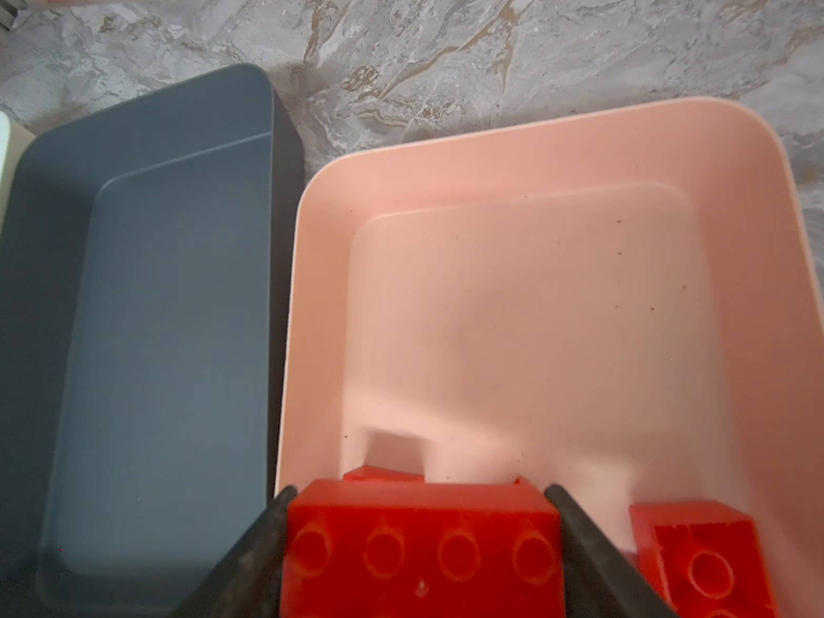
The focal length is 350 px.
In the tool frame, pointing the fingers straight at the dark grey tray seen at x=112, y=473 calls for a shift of 17 cm to the left and 8 cm down.
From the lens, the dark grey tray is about 20 cm away.
